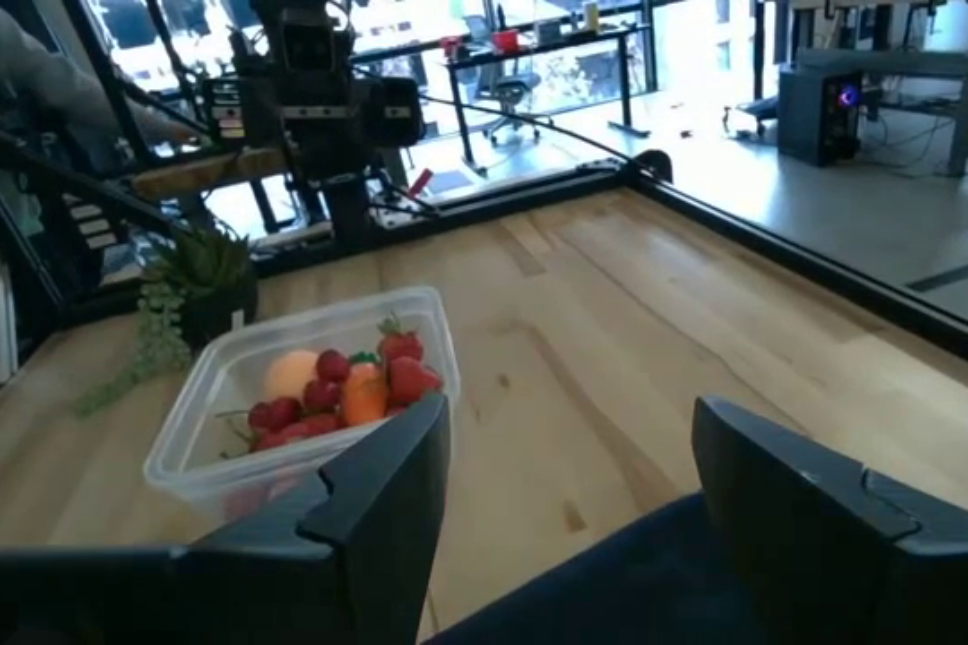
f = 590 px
The lateral offset of the strawberry at (413,378) from the gripper fingertips is 9 cm left.
The side of the gripper that the box at (241,352) is on is the left.
The z-distance from the camera to the box at (241,352) is 42 cm.
